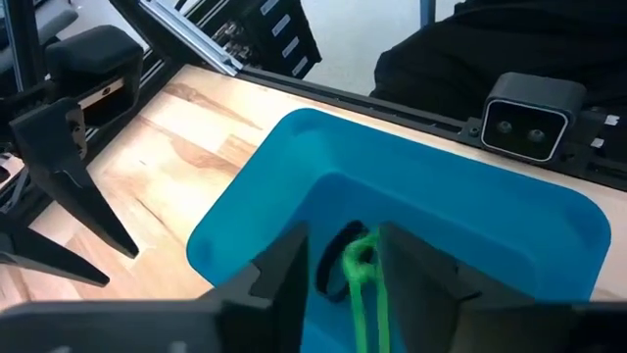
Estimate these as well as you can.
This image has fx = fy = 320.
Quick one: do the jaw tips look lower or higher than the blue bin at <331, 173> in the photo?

Lower.

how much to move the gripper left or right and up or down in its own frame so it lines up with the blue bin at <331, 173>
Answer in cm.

Right: 0.2 centimeters and down: 3.0 centimeters.

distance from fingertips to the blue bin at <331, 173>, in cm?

15.7 centimeters.

